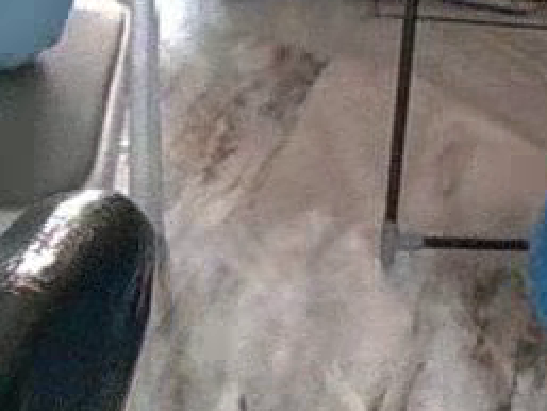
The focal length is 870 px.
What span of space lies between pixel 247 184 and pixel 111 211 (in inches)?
48.14

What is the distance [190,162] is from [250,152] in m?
0.10

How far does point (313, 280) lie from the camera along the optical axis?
3.864 feet

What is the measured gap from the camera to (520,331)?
1127 mm

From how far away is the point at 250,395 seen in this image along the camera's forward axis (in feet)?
3.40

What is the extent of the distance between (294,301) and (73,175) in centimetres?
49.8

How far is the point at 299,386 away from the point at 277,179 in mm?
377

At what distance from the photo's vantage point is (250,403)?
3.372ft

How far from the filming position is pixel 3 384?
0.224 feet

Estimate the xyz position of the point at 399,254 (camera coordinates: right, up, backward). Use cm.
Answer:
(18.0, -6.9, -121.9)

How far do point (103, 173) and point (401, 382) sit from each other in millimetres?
506

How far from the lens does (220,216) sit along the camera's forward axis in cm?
126.2

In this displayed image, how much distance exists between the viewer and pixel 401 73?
110.8 centimetres

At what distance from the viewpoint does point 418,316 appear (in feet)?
3.73

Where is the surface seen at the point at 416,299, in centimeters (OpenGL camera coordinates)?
(19.4, -12.6, -116.0)

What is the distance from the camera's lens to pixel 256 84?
1.51m

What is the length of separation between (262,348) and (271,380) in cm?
4.9

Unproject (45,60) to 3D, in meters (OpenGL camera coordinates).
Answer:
(-0.206, 0.134, -0.826)
